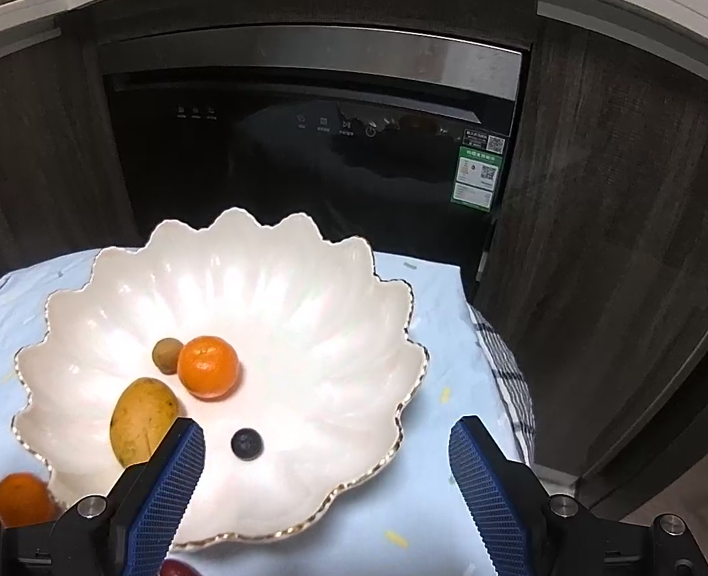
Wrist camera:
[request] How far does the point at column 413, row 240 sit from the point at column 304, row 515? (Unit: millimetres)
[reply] 367 millimeters
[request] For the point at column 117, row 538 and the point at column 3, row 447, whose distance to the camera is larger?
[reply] the point at column 3, row 447
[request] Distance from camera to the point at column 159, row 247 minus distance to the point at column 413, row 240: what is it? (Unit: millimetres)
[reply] -152 millimeters
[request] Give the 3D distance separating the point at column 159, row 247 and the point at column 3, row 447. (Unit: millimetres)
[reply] 225 millimeters
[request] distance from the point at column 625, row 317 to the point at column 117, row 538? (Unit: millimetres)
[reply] 519 millimeters
